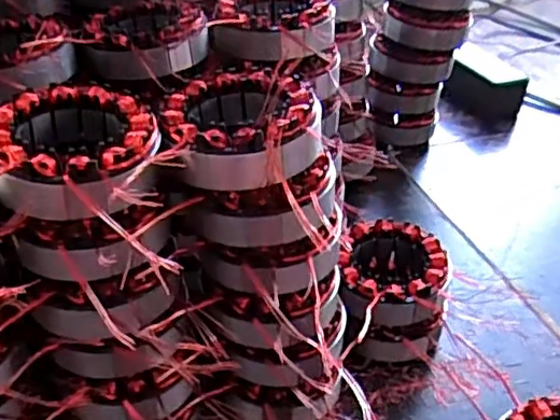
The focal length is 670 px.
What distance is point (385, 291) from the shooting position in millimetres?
468

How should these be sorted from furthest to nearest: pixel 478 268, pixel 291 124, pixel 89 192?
pixel 478 268
pixel 291 124
pixel 89 192

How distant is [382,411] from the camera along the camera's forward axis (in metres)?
0.475

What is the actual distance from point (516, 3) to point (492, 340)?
814 mm

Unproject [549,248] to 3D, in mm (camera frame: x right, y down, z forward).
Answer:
(245, 35, 625)

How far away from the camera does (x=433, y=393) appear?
19.49 inches

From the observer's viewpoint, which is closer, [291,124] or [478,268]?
[291,124]

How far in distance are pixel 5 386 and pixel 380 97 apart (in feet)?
1.622

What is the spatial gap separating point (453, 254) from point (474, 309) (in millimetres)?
79

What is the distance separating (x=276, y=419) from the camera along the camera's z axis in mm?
438

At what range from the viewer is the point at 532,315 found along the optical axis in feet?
1.821

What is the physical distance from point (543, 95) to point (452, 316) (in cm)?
47.2

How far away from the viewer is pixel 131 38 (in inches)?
17.30

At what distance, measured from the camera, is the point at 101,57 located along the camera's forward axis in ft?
1.503

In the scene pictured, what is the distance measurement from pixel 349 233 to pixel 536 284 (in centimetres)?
18.2

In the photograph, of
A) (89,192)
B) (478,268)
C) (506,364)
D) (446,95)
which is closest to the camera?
(89,192)

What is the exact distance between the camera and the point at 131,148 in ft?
1.067

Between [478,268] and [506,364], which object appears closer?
[506,364]

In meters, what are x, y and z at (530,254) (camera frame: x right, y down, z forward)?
(0.225, 0.040, 0.617)

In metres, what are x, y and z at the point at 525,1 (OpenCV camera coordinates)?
(0.420, -0.358, 1.178)

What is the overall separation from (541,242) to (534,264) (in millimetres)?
35

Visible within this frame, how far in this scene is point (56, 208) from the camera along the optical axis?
0.314 metres
